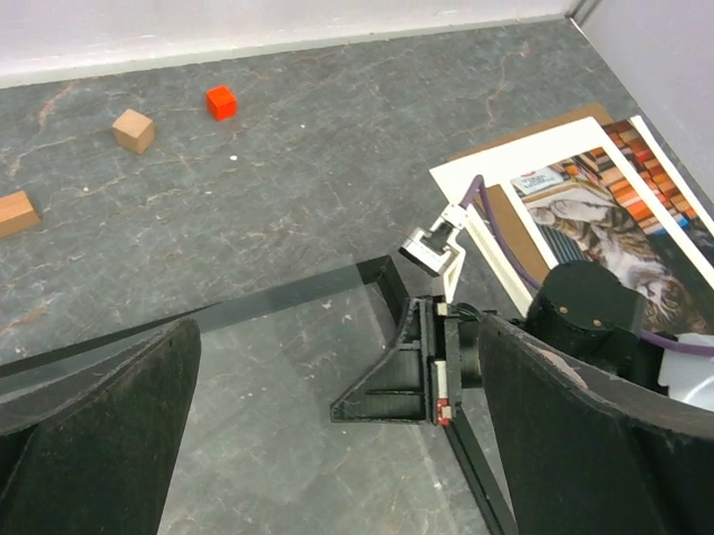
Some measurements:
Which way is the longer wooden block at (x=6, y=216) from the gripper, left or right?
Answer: I'm going with left.
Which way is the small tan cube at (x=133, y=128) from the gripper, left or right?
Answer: I'm going with left.
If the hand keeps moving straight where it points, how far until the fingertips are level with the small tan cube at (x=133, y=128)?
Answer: That'd be 354 millimetres.
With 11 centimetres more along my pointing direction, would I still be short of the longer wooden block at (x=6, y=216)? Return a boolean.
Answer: true
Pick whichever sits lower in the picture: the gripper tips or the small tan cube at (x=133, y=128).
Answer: The gripper tips are lower in the picture.
